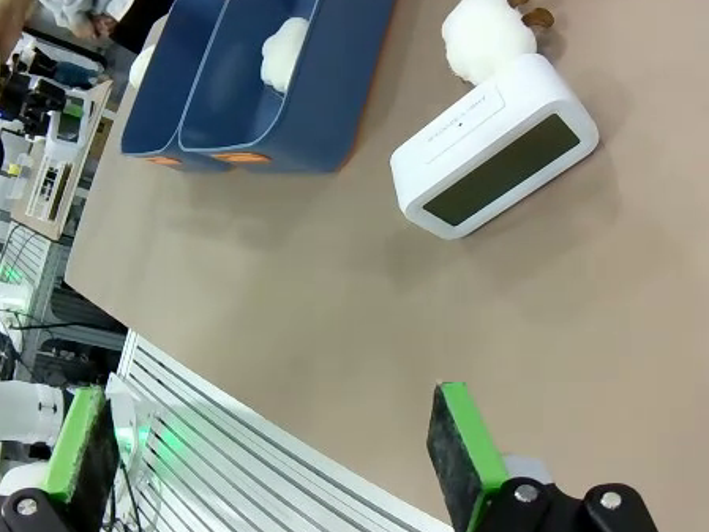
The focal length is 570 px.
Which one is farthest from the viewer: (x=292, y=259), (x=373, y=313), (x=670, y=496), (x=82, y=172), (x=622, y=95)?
(x=82, y=172)

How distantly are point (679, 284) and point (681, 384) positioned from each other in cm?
5.9

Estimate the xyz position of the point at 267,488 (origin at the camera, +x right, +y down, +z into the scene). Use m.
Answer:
(-0.115, 0.304, 0.734)

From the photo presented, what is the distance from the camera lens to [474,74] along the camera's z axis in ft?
1.368

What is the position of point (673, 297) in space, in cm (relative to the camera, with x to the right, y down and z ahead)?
(19.1, 2.0, 30.6)

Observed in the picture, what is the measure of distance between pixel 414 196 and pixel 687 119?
0.191m

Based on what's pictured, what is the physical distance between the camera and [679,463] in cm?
27.8

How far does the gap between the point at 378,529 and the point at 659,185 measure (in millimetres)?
468

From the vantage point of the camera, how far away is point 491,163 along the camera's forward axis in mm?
353

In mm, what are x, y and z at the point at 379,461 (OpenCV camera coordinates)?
(21, 152, 427)

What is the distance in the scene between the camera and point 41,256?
2.010 meters

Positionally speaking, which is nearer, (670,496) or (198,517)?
(670,496)

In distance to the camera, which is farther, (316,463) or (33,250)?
(33,250)

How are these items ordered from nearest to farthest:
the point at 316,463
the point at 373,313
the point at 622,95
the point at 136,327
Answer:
the point at 622,95, the point at 373,313, the point at 316,463, the point at 136,327

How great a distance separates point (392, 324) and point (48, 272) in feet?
6.330

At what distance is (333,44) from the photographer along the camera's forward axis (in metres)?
0.496

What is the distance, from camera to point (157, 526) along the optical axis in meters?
0.899

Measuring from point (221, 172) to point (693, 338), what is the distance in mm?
583

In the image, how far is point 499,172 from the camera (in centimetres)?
36.3

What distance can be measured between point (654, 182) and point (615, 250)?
51mm

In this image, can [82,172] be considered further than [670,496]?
Yes

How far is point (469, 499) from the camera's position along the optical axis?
0.340 ft

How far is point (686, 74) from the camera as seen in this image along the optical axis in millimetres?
321
